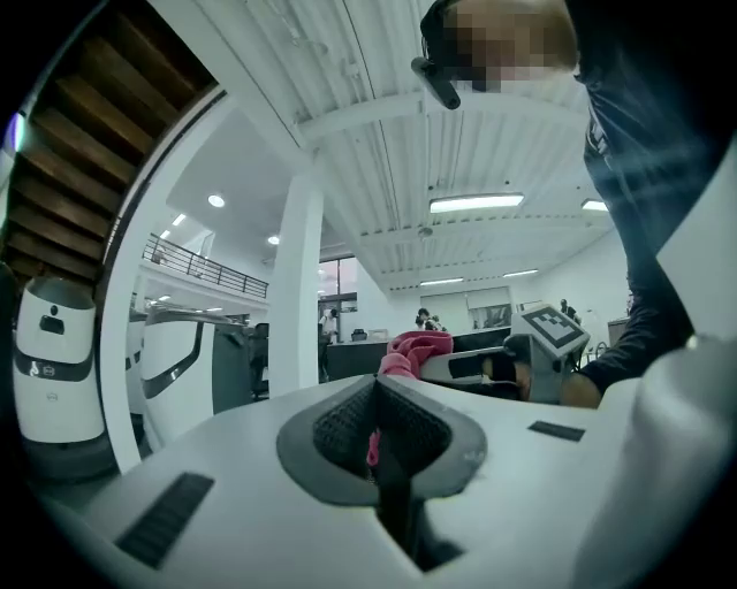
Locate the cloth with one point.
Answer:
[417,345]

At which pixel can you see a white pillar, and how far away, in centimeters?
(293, 298), 103.6 centimeters

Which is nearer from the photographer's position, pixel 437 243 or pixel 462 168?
pixel 462 168

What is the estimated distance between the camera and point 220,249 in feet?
17.007

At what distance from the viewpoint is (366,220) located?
2584 millimetres

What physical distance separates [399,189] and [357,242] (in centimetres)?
107.8

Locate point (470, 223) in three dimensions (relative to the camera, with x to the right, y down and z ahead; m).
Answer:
(1.680, -1.135, 2.632)

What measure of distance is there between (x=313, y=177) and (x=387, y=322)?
533.1cm

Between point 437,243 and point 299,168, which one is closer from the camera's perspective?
point 299,168

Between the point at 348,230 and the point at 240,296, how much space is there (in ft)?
19.824

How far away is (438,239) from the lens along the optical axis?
10.386 feet

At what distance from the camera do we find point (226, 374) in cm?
82.5

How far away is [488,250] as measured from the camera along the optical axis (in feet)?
11.495

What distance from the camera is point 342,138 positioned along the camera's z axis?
1.314 meters

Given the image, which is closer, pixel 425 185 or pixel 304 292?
pixel 304 292

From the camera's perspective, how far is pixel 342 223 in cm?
221.5

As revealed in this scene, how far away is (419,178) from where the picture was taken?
71.65 inches

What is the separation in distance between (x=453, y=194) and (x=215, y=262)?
24.165 feet

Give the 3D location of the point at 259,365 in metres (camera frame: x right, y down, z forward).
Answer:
(-1.278, 0.861, 1.695)
